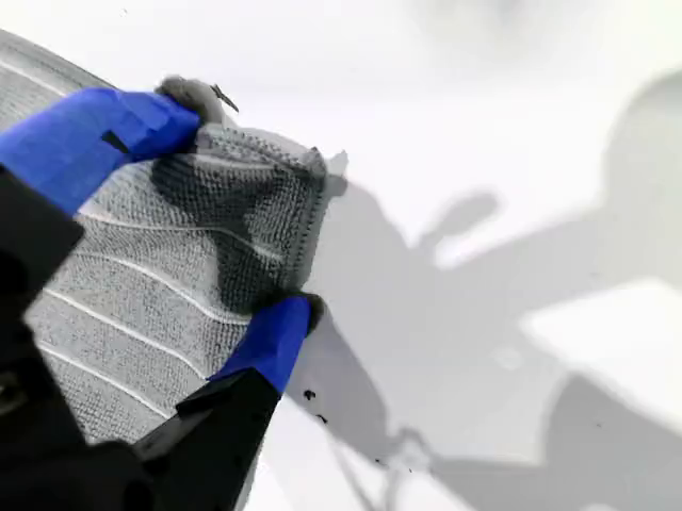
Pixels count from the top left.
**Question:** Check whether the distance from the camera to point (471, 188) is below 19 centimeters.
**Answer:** yes

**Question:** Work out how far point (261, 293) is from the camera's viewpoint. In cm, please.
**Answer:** The camera is 11.9 centimeters from point (261, 293).

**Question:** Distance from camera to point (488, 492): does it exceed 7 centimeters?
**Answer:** yes

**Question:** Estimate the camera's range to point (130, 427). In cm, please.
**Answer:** The depth is 14.5 centimeters.

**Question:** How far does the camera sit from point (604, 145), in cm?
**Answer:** Roughly 9.3 centimeters.

